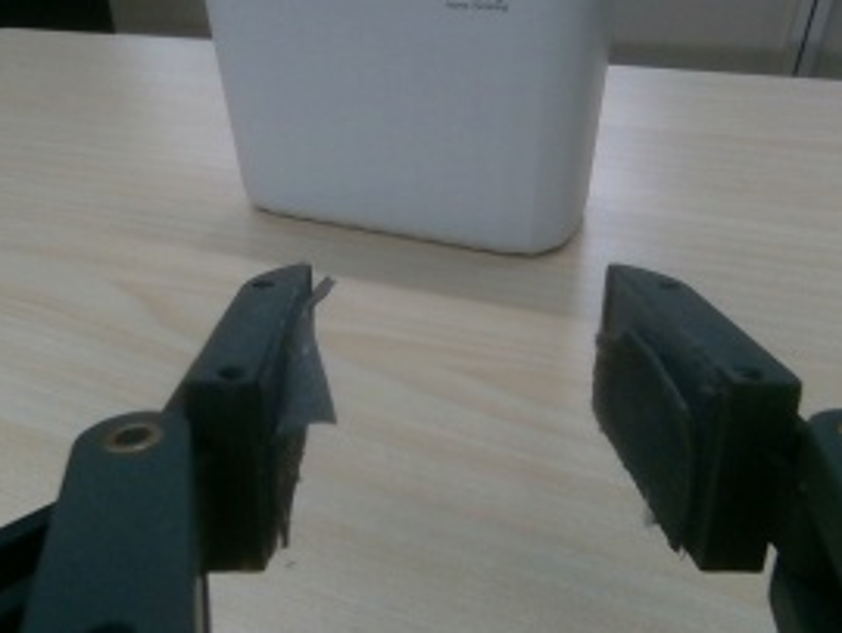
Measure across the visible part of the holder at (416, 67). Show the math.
True size ≈ 14.1 cm
Edges: (222, 79), (603, 79)
Size in the image = 603 - 222 = 381 px
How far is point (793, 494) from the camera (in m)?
0.07
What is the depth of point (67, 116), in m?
0.41
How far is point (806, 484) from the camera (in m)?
0.07
